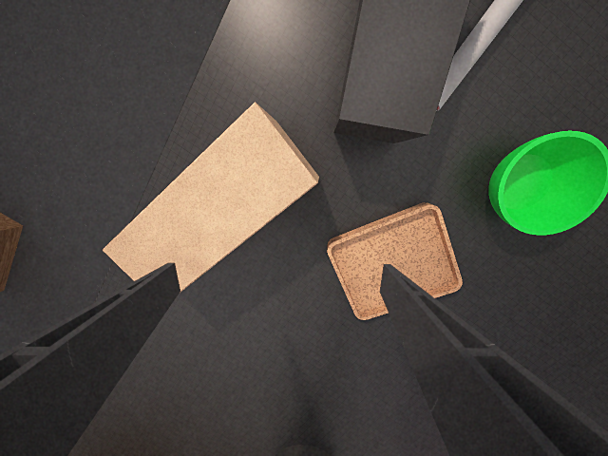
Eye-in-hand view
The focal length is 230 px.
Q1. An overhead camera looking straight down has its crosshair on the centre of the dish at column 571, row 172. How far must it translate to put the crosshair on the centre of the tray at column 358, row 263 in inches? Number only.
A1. 4.9

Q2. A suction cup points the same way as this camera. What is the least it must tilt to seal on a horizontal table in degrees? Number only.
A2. 16

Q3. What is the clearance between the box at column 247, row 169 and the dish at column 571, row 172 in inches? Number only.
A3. 5.2

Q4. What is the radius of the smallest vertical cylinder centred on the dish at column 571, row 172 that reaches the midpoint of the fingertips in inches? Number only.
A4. 7.5

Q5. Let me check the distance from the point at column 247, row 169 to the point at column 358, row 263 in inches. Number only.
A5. 5.5

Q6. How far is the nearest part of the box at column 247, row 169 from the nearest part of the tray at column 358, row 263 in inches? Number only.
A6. 2.1

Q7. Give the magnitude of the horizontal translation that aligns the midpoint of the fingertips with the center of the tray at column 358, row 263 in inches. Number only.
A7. 3.8

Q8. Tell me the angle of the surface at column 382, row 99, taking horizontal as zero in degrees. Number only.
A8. 0

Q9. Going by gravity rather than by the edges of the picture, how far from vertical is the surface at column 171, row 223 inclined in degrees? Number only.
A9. 90

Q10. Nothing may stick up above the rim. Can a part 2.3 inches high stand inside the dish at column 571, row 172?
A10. No.

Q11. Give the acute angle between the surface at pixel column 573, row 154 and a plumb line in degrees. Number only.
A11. 23

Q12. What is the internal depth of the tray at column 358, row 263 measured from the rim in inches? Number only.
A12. 0.3

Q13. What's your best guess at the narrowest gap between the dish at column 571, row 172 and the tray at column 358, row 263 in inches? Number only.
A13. 1.4

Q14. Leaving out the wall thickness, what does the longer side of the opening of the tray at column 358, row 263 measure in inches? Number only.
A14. 3.8

